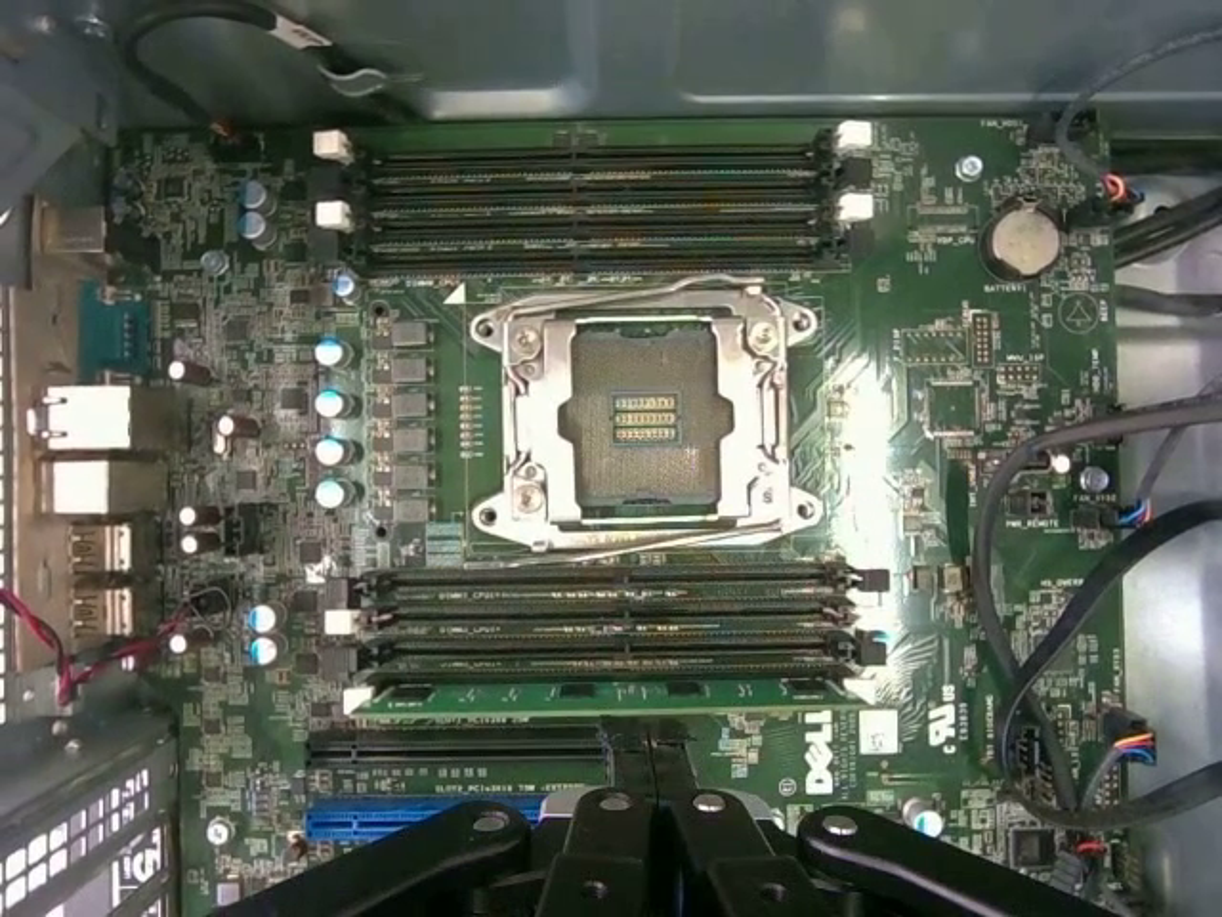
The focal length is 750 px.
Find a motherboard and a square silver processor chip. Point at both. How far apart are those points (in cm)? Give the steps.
Motherboard: at (562, 449), depth ~ 21.8 cm
Square silver processor chip: at (646, 415), depth ~ 22.3 cm
Gap in the image plane ~ 2.7 cm
Depth gap = 22.3 - 21.8 = 0.5 cm
Straight-line distance = sqrt(gap in the image plane**2 + depth gap**2) = sqrt(2.7**2 + 0.5**2) = 2.7 cm
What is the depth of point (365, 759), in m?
0.223
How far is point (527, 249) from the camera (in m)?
0.225
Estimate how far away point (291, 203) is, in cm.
22.7
